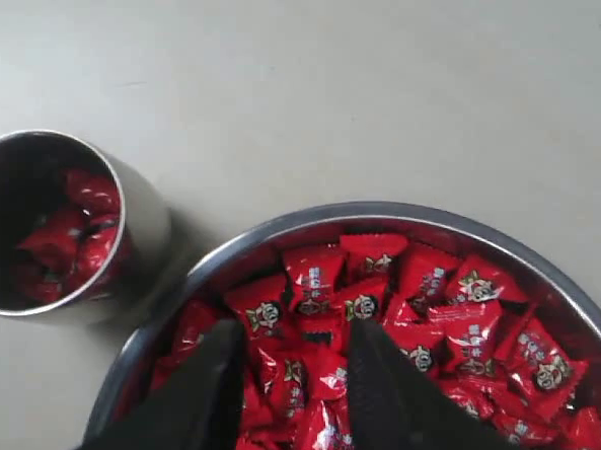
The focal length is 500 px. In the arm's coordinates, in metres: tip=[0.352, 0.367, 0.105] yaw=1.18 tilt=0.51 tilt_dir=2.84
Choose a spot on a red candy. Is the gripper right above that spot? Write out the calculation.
Red candy: at (372, 252)
Where the gripper would land: (304, 328)
Offset right in the image ≈ 0.029 m
Offset up in the image ≈ 0.034 m
Image right, in the arm's axes = (cos(yaw), sin(yaw)) = (cos(1.18), sin(1.18)) = (0.381, 0.925)
Image up, in the arm's axes = (-sin(yaw), cos(yaw)) = (-0.925, 0.381)
Move = offset right × image right + offset up × image up = 0.029 × (0.381, 0.925) + 0.034 × (-0.925, 0.381) = (-0.020, 0.040) m
Goal = tip + move = (0.352, 0.367) + (-0.020, 0.040) = (0.332, 0.407) m
Length of the move = √((-0.020)² + 0.040²) = 0.045 m
Lined up (within 0.02 m)? 0.045 ≥ 0.02, so no
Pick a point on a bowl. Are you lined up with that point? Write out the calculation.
Bowl: at (581, 328)
Where the gripper would land: (304, 328)
Offset right in the image ≈ 0.115 m
Offset up in the image ≈ 0.004 m
Image right, in the arm's axes = (cos(yaw), sin(yaw)) = (cos(1.18), sin(1.18)) = (0.381, 0.925)
Image up, in the arm's axes = (-sin(yaw), cos(yaw)) = (-0.925, 0.381)
Move = offset right × image right + offset up × image up = 0.115 × (0.381, 0.925) + 0.004 × (-0.925, 0.381) = (0.040, 0.108) m
Goal = tip + move = (0.352, 0.367) + (0.040, 0.108) = (0.392, 0.475) m
Length of the move = √(0.040² + 0.108²) = 0.115 m
Lined up (within 0.02 m)? 0.115 ≥ 0.02, so no
